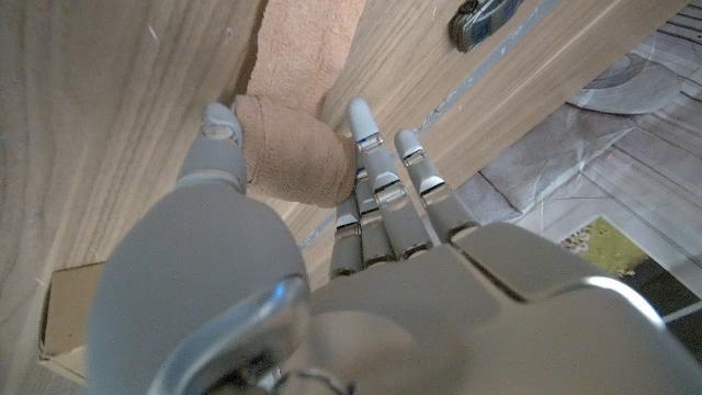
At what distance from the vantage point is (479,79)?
27.1cm

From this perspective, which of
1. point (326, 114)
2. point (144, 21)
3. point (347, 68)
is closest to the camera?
point (144, 21)

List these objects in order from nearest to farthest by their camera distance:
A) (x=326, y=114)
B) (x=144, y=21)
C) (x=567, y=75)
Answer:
(x=144, y=21) < (x=326, y=114) < (x=567, y=75)

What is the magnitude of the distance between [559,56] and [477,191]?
233 millimetres

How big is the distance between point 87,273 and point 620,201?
25.27 inches

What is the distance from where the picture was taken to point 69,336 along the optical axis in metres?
0.193

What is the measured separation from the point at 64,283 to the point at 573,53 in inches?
23.50

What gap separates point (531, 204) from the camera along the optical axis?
424mm

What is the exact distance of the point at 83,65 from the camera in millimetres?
121

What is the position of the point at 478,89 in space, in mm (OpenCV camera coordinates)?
(155, -122, 285)

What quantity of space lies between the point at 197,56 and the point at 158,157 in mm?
75

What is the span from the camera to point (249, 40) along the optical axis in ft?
0.462

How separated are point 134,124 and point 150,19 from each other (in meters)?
0.060

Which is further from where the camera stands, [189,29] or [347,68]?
[347,68]

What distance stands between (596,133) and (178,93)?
55.3 centimetres

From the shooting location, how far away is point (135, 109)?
144 mm

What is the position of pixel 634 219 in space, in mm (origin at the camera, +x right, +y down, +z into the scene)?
(401, 21, 339)

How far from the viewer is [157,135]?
161 millimetres

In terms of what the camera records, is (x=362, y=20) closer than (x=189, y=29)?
No

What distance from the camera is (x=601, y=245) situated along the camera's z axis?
1.173 ft

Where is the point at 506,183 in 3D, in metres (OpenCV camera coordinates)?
(0.300, -0.034, 0.456)

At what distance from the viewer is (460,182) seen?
1.617ft

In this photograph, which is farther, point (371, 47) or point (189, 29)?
point (371, 47)
